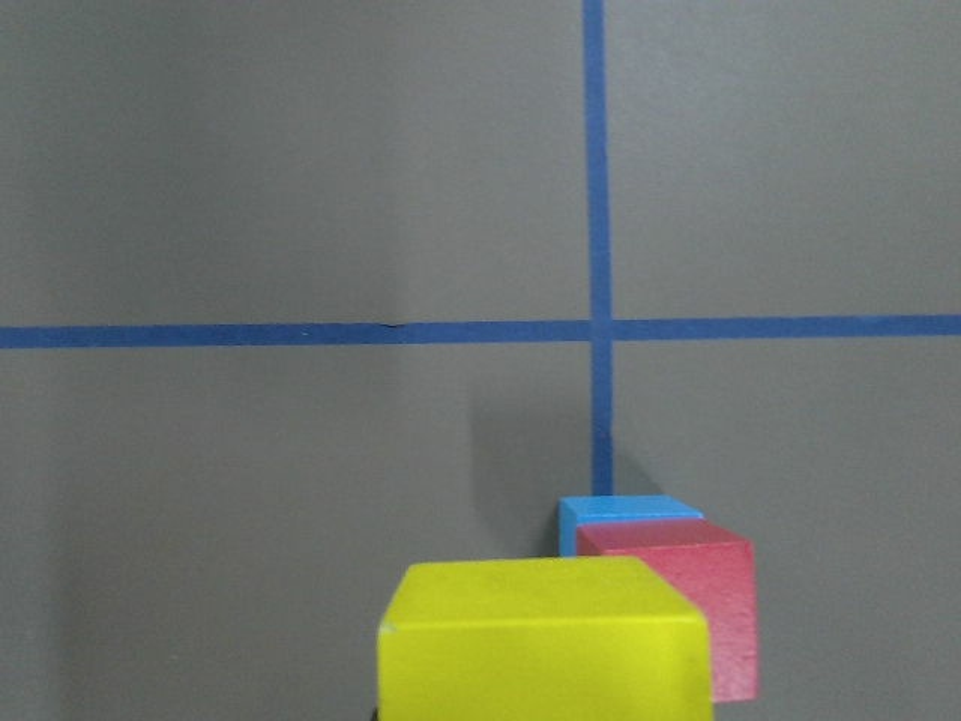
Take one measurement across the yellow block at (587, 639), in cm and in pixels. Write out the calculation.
Actual size ≈ 5.6 cm
Opposite edges: (379, 639), (707, 639)
Size in pixels = 707 - 379 = 328 px
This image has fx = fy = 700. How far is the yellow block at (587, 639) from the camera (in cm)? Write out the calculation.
Distance = focal length × actual size / size in pixels = 700 × 5.6 / 328 = 12.0 cm
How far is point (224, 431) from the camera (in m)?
0.322
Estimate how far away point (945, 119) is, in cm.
33.1
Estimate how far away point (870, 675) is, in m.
0.321
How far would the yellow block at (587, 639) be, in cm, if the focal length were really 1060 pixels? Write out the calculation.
Distance = focal length × actual size / size in pixels = 1060 × 5.6 / 328 = 18.1 cm
